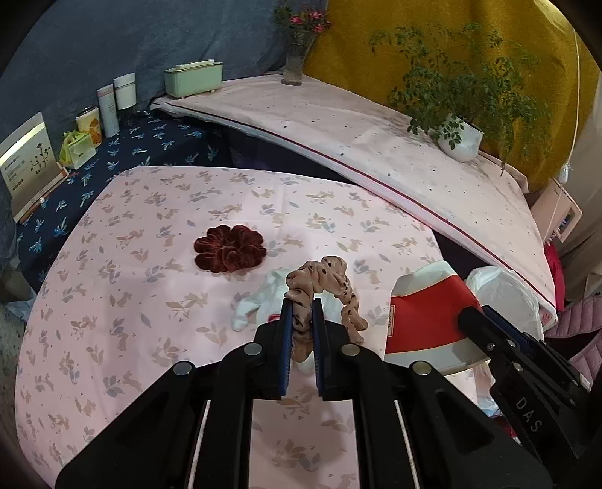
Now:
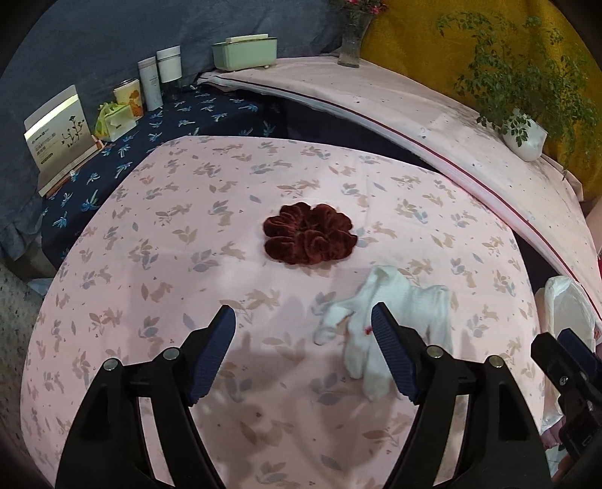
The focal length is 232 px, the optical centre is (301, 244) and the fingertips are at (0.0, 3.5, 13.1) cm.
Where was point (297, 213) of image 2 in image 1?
[219, 233]
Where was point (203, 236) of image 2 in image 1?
[153, 255]
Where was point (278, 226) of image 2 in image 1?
[203, 245]
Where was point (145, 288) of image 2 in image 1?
[113, 298]
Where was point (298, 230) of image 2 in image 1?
[219, 246]
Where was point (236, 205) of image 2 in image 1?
[176, 229]
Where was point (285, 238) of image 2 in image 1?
[208, 254]
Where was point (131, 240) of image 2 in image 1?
[98, 261]
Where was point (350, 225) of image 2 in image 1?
[261, 240]
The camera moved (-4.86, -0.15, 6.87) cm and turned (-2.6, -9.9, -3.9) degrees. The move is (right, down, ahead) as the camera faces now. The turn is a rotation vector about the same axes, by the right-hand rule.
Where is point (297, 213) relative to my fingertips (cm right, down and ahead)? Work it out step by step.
Same point in image 1: (219, 233)
Lens distortion: too large to triangulate
Depth ≈ 22.5 cm
Right of the camera = (x - centre x) · depth / focal length = (297 - 301) · 22.5 / 232 = -0.4 cm
Down from the camera = (y - centre y) · depth / focal length = (213 - 244) · 22.5 / 232 = -3.0 cm
From the fingertips = (right, down, depth) - fingertips = (-0.4, -3.0, 22.5) - (0.0, 3.5, 13.1) = (-0.4, -6.5, 9.4) cm
Is that point where the fingertips would close? no
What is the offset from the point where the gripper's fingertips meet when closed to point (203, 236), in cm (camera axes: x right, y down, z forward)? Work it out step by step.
Same point in image 1: (153, 255)
Lens distortion: too large to triangulate
Depth ≈ 23.1 cm
Right of the camera ≈ -10.5 cm
Down from the camera ≈ -0.8 cm
From the fingertips = (right, down, depth) - fingertips = (-10.5, -0.8, 23.1) - (0.0, 3.5, 13.1) = (-10.5, -4.3, 10.0) cm
Is that point where the fingertips would close? no
